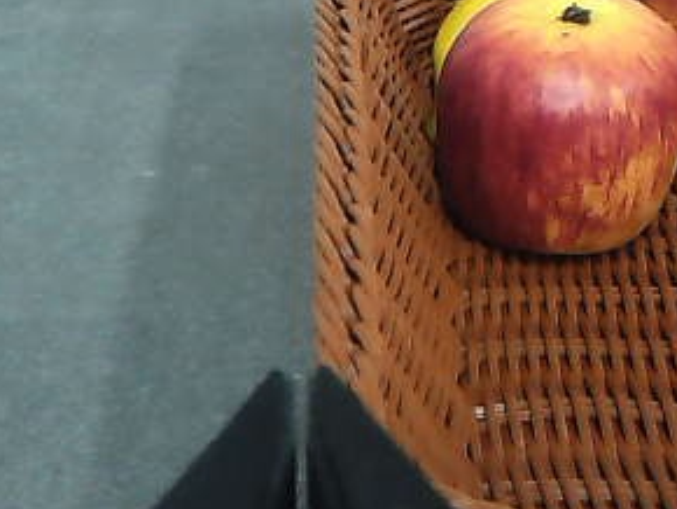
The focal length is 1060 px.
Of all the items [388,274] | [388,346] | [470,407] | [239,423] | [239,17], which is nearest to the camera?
[239,423]

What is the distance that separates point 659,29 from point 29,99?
0.805 ft

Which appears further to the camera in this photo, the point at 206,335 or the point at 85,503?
the point at 206,335

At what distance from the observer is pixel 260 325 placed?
30.8 cm

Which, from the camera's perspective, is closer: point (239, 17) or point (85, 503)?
point (85, 503)

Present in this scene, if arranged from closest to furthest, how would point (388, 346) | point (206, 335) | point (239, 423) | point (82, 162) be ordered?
point (239, 423) < point (388, 346) < point (206, 335) < point (82, 162)

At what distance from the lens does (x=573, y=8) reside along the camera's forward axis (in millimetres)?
286

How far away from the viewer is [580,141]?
0.274 meters

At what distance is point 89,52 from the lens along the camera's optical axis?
0.442m

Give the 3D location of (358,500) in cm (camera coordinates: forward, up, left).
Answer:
(9.3, -2.1, -0.2)

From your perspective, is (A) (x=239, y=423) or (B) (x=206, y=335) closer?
(A) (x=239, y=423)

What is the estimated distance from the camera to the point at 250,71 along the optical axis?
425 millimetres

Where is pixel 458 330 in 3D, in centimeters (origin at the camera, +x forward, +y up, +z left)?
(29.0, -2.0, -3.2)

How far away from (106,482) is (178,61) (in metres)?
0.216

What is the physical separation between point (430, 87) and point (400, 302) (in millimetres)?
155

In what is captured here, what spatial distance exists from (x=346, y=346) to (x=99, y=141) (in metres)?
0.204

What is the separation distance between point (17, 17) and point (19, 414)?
0.812ft

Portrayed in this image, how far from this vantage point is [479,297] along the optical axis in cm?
30.1

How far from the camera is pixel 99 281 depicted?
1.070ft

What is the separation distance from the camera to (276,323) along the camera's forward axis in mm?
308

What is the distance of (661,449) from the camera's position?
10.24 inches

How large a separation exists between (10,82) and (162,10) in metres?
0.084

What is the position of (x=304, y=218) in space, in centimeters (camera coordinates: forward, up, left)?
(34.8, 1.2, 1.1)
